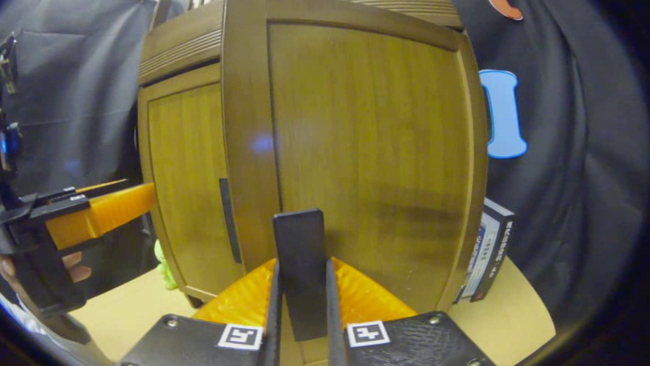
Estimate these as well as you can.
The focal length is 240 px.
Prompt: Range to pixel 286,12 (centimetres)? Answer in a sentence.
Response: Pixel 286,12 lies at roughly 11.4 centimetres from the camera.

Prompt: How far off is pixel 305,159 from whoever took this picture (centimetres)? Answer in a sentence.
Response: The range from the camera to pixel 305,159 is 14.7 centimetres.

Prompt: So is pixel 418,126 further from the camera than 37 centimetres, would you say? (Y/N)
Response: N

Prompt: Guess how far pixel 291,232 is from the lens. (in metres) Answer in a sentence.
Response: Along the camera's viewing axis, pixel 291,232 is 0.122 metres out.

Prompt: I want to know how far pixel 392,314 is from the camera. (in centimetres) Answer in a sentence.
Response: Pixel 392,314 sits 7.8 centimetres from the camera.

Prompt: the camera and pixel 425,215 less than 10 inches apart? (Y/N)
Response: Y

